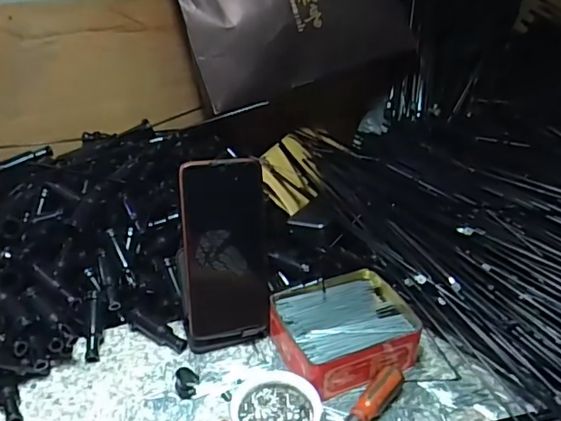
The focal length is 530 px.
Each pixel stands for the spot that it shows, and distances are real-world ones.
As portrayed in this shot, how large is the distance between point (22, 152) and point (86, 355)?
0.300 meters

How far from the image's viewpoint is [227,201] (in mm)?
505

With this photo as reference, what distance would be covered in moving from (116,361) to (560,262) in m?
0.441

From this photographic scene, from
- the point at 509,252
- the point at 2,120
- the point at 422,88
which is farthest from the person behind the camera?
the point at 422,88

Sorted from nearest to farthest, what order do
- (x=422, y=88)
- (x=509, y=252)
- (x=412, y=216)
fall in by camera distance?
(x=509, y=252) < (x=412, y=216) < (x=422, y=88)

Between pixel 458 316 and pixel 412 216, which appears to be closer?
pixel 458 316

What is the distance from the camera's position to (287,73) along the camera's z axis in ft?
2.162

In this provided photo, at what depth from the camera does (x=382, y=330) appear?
515 millimetres

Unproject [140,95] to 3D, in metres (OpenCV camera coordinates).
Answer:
(-0.184, -0.151, 0.702)

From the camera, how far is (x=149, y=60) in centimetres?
69.3

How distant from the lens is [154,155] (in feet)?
2.127

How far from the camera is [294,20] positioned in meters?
0.637

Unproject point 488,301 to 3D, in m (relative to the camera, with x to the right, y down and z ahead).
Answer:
(0.198, 0.087, 0.508)

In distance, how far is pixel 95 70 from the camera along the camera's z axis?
665 millimetres

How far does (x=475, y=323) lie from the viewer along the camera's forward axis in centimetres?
51.0

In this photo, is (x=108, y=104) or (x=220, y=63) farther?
(x=108, y=104)

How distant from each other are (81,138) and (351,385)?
1.496 ft

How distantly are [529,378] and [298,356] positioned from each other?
207 mm

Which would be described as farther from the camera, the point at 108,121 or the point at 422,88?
the point at 422,88

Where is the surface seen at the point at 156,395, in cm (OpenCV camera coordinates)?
(-11.2, 16.7, 48.2)

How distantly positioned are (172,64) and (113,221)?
0.776 ft

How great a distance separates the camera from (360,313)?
531 mm

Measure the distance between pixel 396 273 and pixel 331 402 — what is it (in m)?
0.149
